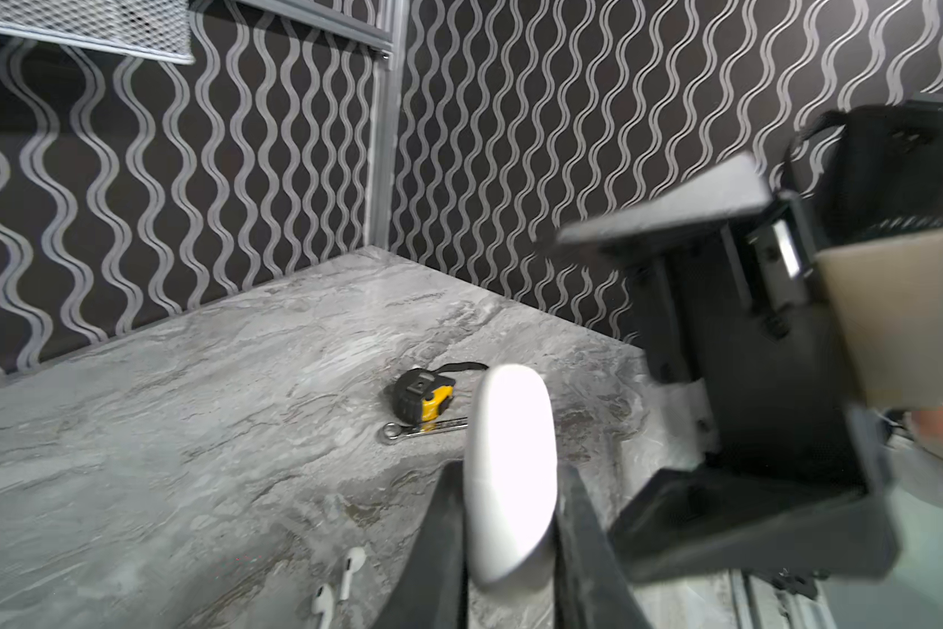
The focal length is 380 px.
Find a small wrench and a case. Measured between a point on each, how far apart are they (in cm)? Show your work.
Small wrench: at (423, 429), depth ≈ 42.8 cm
Case: at (509, 424), depth ≈ 8.3 cm
Gap across the image ≈ 17.1 cm
Depth gap = 42.8 - 8.3 = 34.5 cm
Total distance = √(gap across the image² + depth gap²) = √(17.1² + 34.5²) = 38.5 cm
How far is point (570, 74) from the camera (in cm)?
66.4
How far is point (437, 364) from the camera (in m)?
0.54
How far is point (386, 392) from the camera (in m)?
0.47
